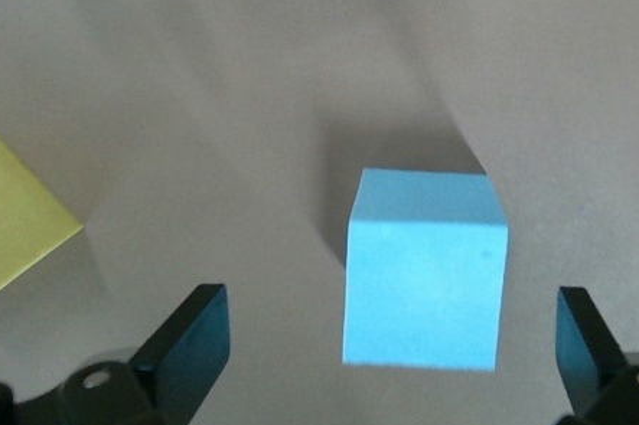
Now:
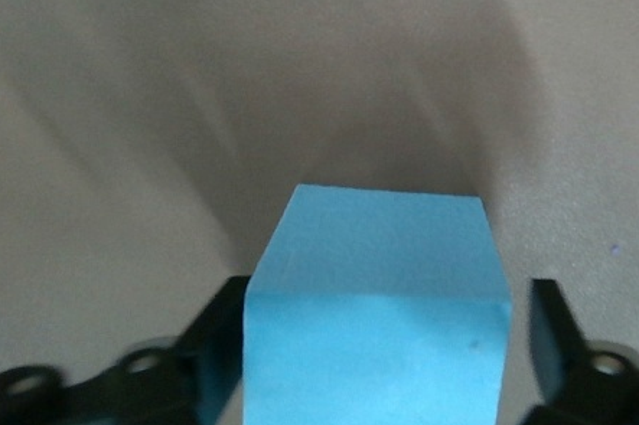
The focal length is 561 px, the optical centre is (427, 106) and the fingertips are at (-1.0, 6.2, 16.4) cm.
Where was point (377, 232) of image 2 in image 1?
[421, 194]
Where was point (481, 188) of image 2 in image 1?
[487, 168]
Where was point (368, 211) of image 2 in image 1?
[414, 182]
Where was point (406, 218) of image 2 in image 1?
[439, 185]
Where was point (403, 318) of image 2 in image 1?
[442, 239]
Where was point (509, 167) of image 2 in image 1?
[506, 155]
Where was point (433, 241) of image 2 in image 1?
[457, 198]
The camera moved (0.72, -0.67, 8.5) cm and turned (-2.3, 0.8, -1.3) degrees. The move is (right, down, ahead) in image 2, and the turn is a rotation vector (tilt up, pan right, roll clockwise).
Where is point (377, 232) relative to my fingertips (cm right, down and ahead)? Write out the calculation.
In image 1: (421, 194)
Lens distortion: small
With the camera's turn undone = (421, 194) rotated by (2.3, -0.8, 1.3) degrees = (411, 171)
Disparity in y = 171 − 232 = -61 px
Pixels from centre = 171 − 106 = 65 px
Depth = (focal length × move down − pixels from centre × move ahead) / disparity = (561 × (-0.67) − 65 × 8.5) / (-61) = (-375.87 − 552.5) / (-61) = -928.37 / (-61) = 15.2 cm
Right of the camera = (x − centre x) × depth / focal length = (377 − 427) × 15.2 / 561 = -1.4 cm
Down from the camera = (y − centre y) × depth / focal length = (232 − 106) × 15.2 / 561 = 3.4 cm
From the fingertips = (right, down, depth) − fingertips = (-1.4, 3.4, 15.2) − (-1.0, 6.2, 16.4) = (-0.4, -2.8, -1.2) cm
Between the fingers? no
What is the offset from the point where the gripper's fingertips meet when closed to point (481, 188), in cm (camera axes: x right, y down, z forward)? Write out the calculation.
In image 1: (487, 168)
Lens distortion: small
With the camera's turn undone = (487, 168) rotated by (2.3, -0.8, 1.3) degrees = (478, 146)
Disparity in y = 146 − 188 = -42 px
Pixels from centre = 146 − 106 = 40 px
Depth = (focal length × move down − pixels from centre × move ahead) / disparity = (561 × (-0.67) − 40 × 8.5) / (-42) = (-375.87 − 340) / (-42) = -715.87 / (-42) = 17.0 cm
Right of the camera = (x − centre x) × depth / focal length = (481 − 427) × 17.0 / 561 = 1.6 cm
Down from the camera = (y − centre y) × depth / focal length = (188 − 106) × 17.0 / 561 = 2.5 cm
From the fingertips = (right, down, depth) − fingertips = (1.6, 2.5, 17.0) − (-1.0, 6.2, 16.4) = (2.6, -3.7, 0.6) cm
Between the fingers? no
